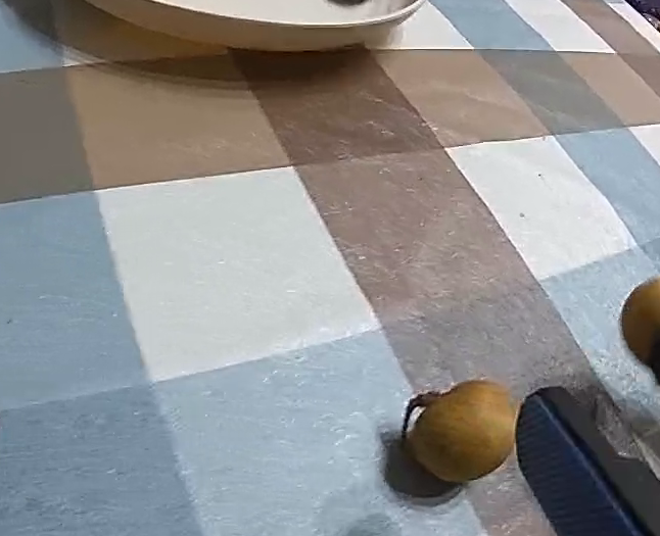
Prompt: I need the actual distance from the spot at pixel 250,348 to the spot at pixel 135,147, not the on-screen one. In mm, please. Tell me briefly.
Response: I get 88 mm.

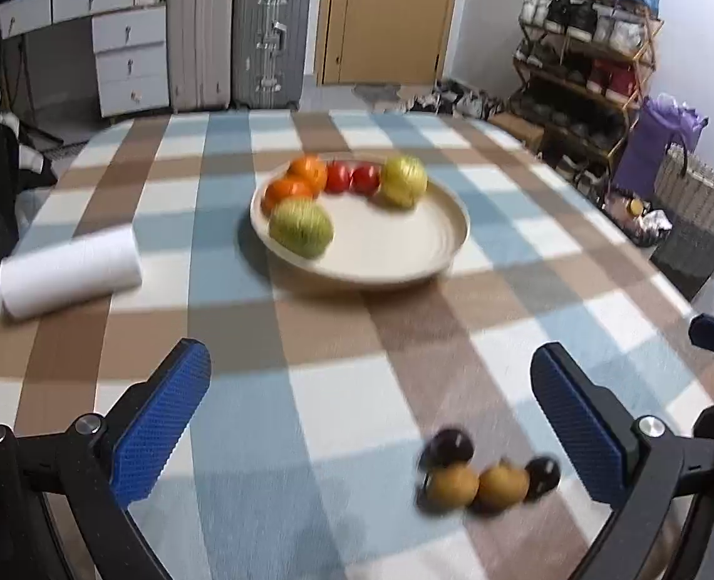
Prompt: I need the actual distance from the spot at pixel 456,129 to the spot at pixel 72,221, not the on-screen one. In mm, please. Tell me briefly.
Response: I get 644 mm.

